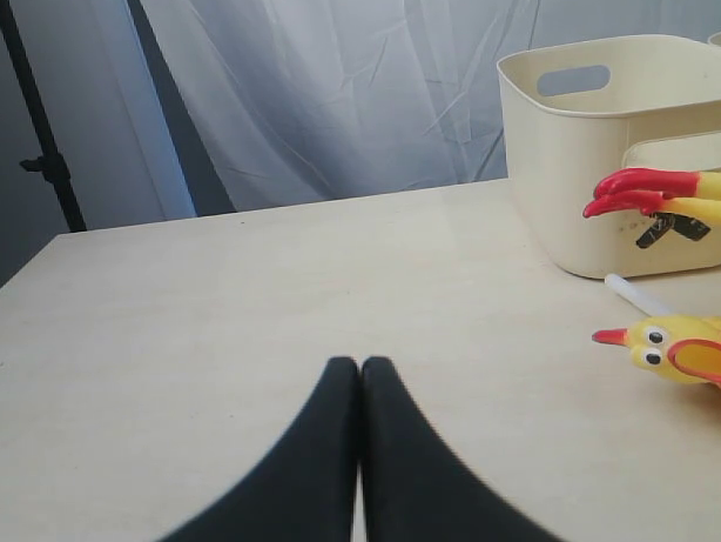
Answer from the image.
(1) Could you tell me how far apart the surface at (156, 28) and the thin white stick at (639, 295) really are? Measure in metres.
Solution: ~0.728 metres
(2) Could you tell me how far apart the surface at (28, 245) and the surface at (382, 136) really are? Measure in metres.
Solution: ~0.639 metres
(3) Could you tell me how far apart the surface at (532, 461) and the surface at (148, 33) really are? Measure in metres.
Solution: ~0.802 metres
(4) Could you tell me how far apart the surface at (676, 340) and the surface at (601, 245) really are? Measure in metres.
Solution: ~0.153 metres
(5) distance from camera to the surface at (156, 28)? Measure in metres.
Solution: ~0.821 metres
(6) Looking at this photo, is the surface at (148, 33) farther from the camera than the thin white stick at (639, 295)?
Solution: Yes
